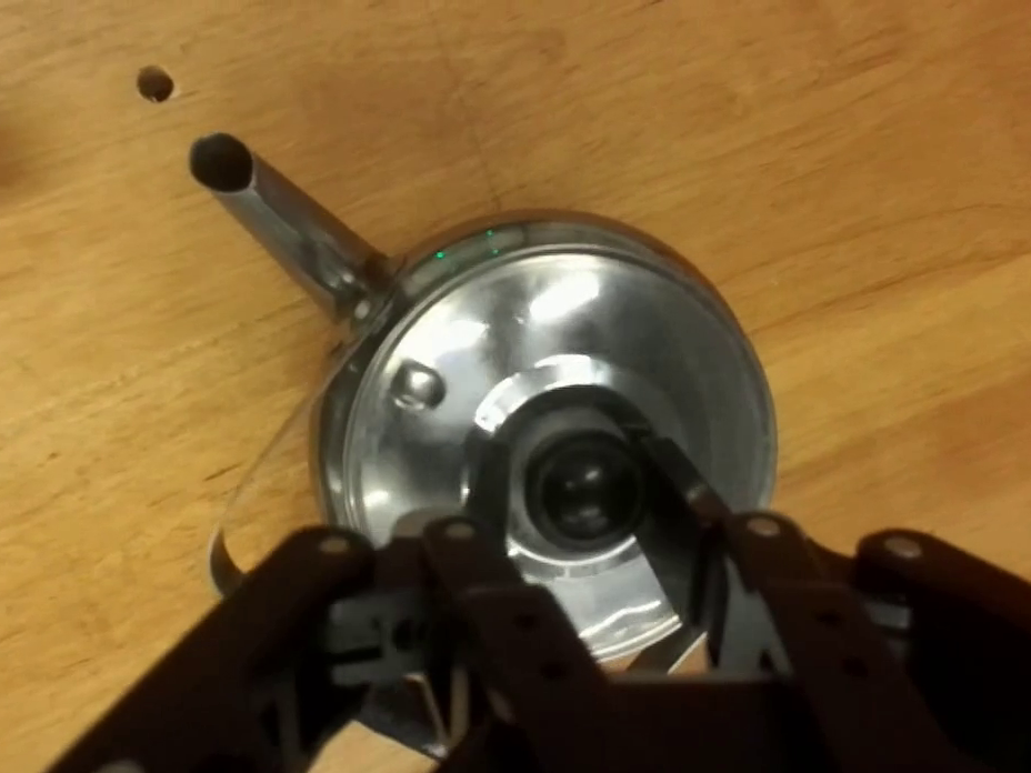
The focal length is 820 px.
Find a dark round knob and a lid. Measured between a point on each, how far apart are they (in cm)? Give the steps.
Dark round knob: pixel (582, 470), depth ~ 16.0 cm
Lid: pixel (562, 334), depth ~ 17.1 cm
Gap in the image plane ~ 2.8 cm
Depth gap = 17.1 - 16.0 = 1.1 cm
Distance = sqrt(gap in the image plane**2 + depth gap**2) = sqrt(2.8**2 + 1.1**2) = 3.0 cm
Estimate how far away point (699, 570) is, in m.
0.15
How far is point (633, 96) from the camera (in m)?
0.25
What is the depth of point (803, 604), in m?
0.10
